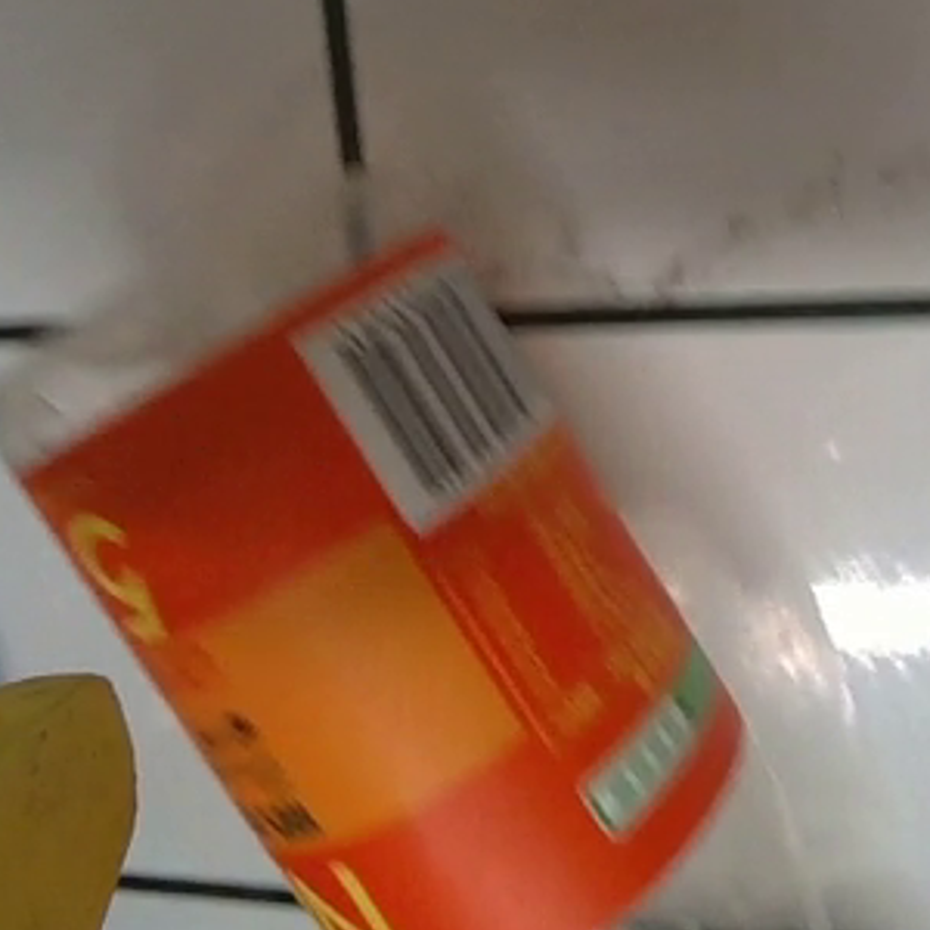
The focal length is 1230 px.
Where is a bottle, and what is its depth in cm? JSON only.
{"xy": [302, 463], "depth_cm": 12.8}
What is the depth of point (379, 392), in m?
0.134
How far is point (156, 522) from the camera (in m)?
0.127
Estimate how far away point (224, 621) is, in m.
0.127
